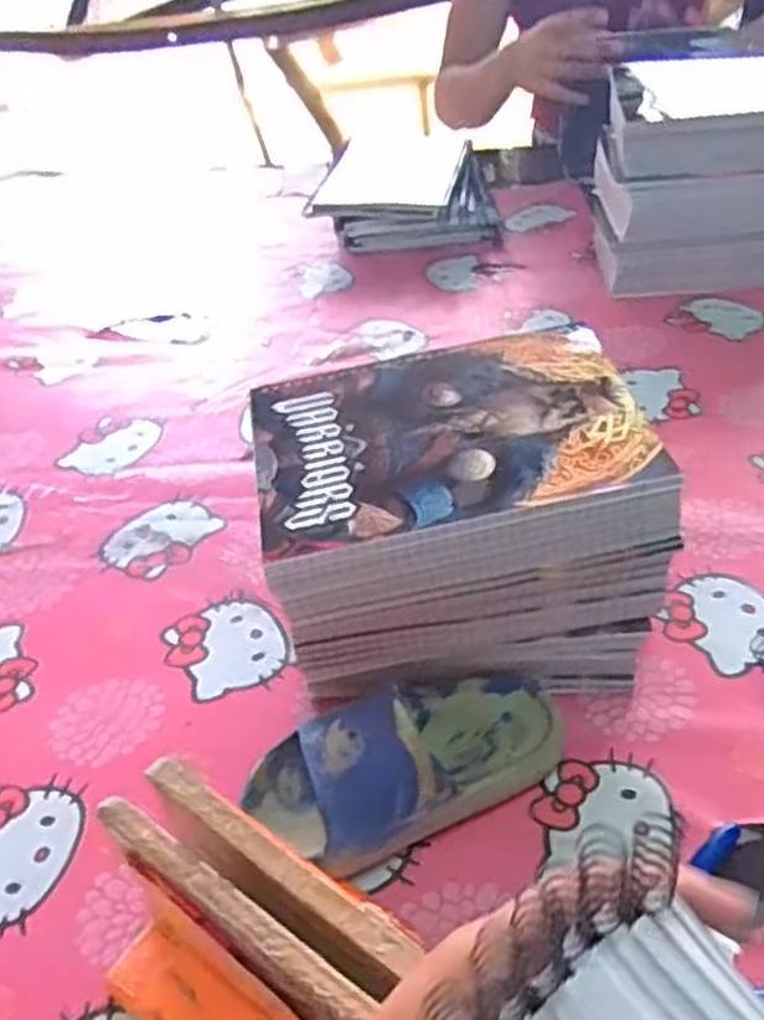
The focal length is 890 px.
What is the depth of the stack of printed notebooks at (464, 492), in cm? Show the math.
Edge pixels: (258, 514), (681, 514)
Real span ≈ 24.3 cm
Span in pixels = 681 − 258 = 423 px
Depth = focal length × real span / span in pixels = 890 × 24.3 / 423 = 51.1 cm
